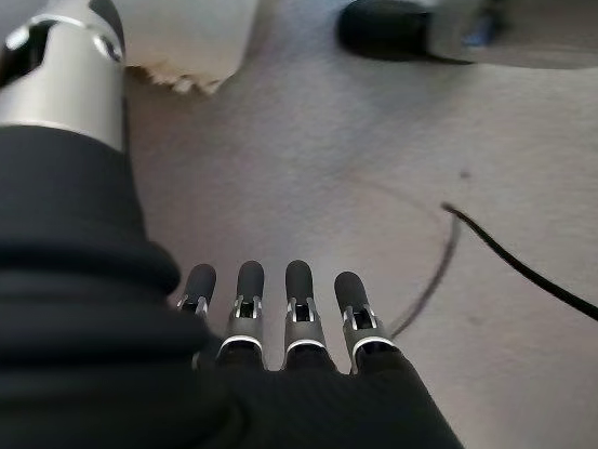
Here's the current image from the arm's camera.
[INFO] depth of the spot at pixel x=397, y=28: 14.9 in
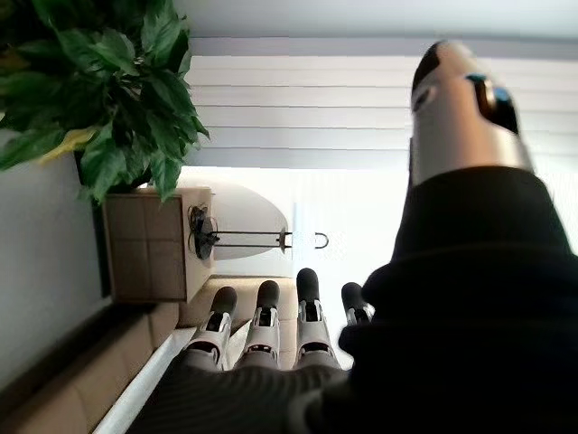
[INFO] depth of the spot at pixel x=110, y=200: 40.2 in
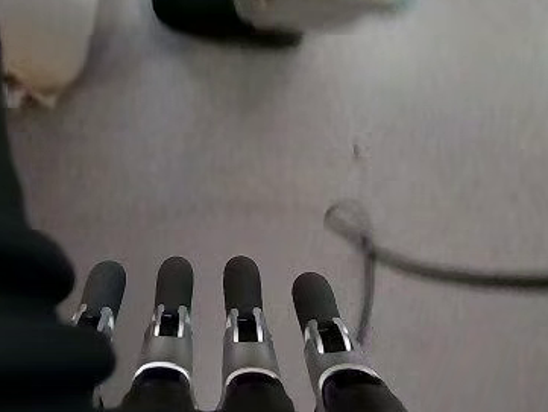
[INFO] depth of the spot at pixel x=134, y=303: 21.9 in
